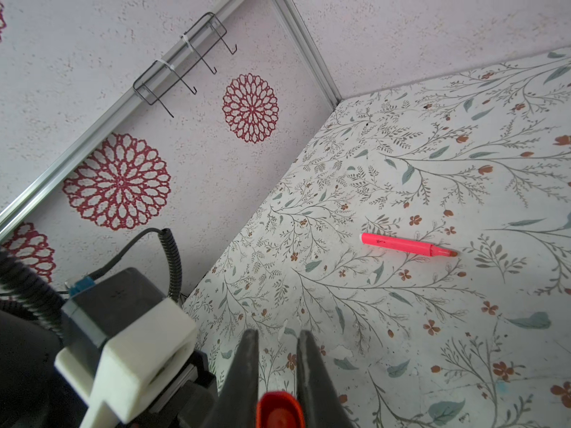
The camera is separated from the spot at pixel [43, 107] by 44.2 cm.
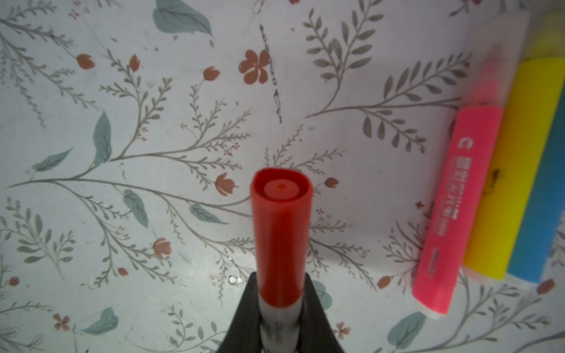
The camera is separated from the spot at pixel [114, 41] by 10.4 cm.
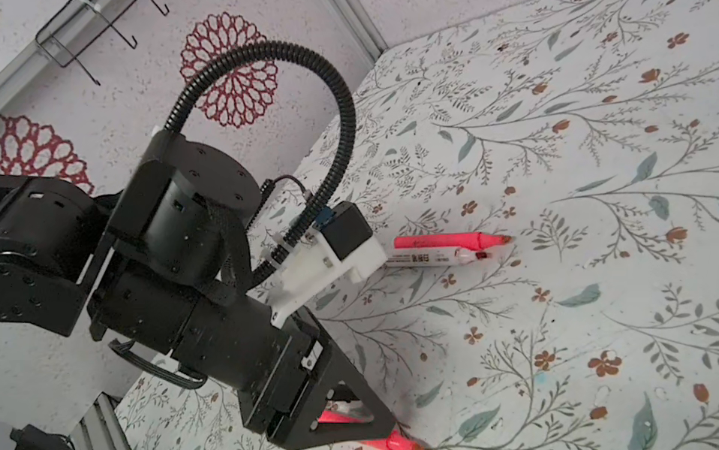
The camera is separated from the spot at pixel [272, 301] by 34.1 cm.
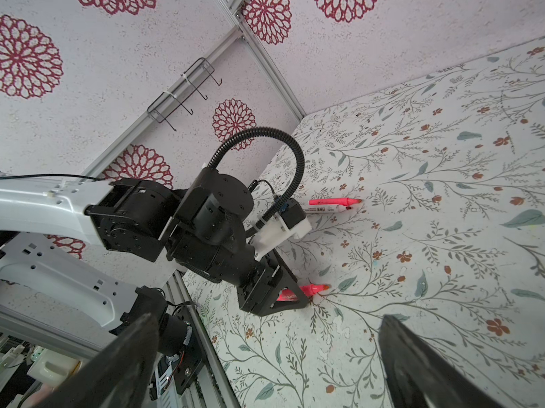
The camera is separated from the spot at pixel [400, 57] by 57.1 cm.
